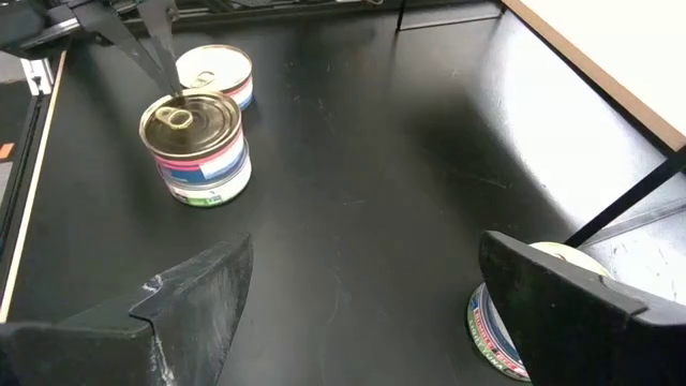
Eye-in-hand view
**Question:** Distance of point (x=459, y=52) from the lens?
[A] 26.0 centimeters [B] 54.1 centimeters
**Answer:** B

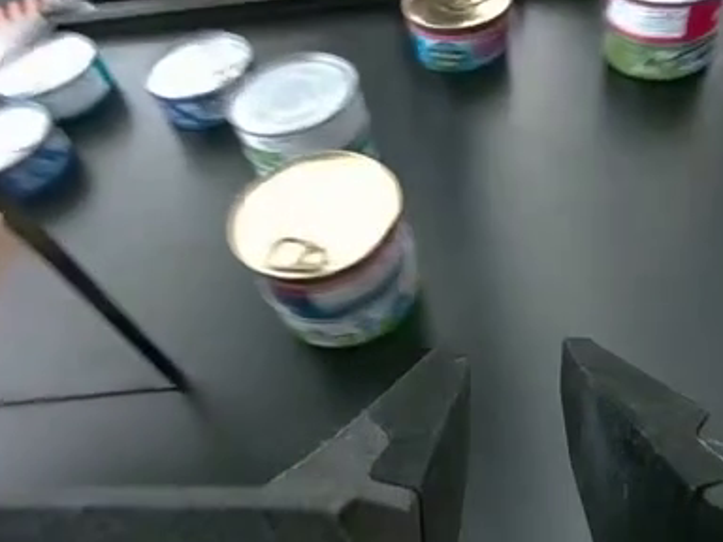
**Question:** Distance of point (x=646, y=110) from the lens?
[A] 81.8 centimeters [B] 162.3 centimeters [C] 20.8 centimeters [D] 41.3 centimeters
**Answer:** D

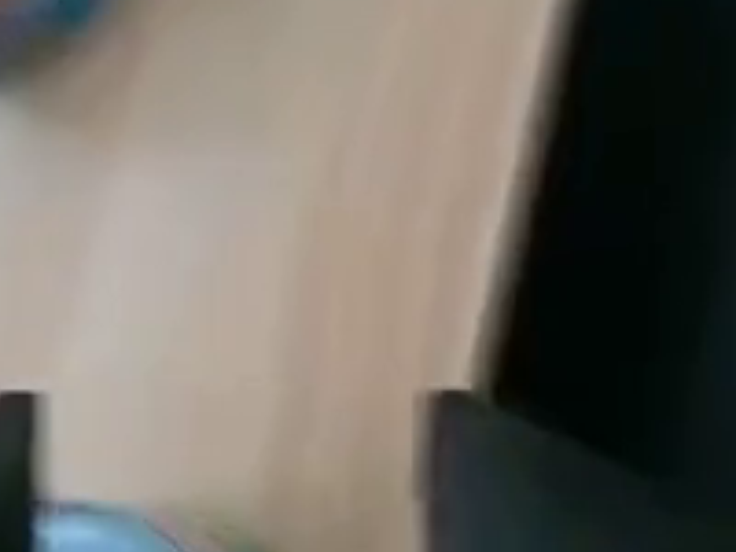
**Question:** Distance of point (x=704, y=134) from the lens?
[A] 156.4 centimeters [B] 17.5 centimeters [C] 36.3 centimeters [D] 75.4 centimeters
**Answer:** C

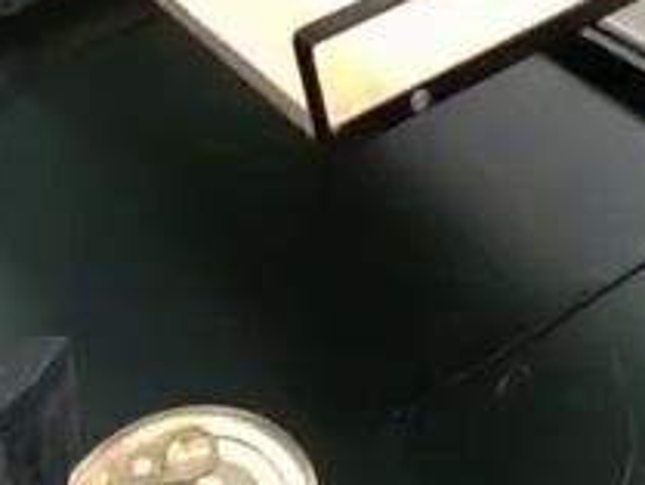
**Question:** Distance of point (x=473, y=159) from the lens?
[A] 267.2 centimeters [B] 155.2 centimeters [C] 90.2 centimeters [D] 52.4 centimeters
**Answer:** D

